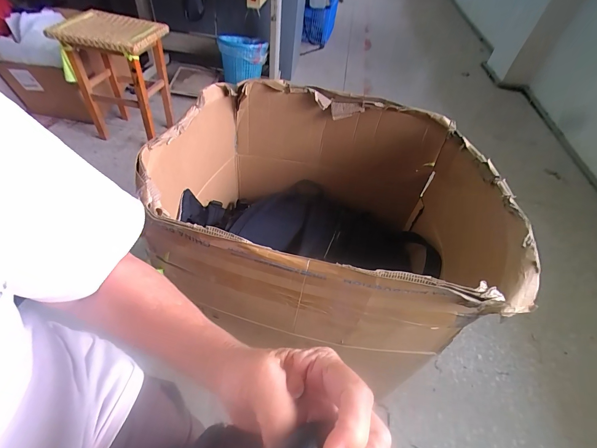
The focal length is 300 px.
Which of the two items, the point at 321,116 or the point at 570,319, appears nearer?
the point at 321,116

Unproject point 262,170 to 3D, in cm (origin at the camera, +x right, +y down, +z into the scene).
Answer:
(-12.0, -17.8, 100.9)

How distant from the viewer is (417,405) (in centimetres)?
84.5

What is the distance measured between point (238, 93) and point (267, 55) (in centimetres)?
148.2

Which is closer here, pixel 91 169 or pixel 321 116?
pixel 91 169

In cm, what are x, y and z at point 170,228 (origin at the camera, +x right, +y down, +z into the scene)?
(-18.7, 0.6, 44.3)

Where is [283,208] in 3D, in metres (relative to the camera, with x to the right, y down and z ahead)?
(-0.045, -0.048, 0.930)

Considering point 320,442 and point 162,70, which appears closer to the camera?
point 320,442

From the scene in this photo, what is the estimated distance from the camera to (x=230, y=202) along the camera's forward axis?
1.05 m

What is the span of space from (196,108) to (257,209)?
377 mm

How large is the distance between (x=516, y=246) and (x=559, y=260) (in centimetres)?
99.7

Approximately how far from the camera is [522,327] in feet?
3.42

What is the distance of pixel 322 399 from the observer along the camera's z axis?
0.18 m

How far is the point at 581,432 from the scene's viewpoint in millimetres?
870

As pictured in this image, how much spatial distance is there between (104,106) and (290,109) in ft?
4.30

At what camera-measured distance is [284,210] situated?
92.9 centimetres

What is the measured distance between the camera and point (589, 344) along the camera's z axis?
1.03 meters

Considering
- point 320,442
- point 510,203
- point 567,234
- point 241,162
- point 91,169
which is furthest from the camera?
point 567,234

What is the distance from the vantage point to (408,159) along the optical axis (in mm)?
849

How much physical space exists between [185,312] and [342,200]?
842 mm

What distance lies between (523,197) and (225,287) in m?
1.79

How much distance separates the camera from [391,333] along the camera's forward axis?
0.53 metres

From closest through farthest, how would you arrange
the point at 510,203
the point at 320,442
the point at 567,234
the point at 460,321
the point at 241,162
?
the point at 320,442
the point at 460,321
the point at 510,203
the point at 241,162
the point at 567,234
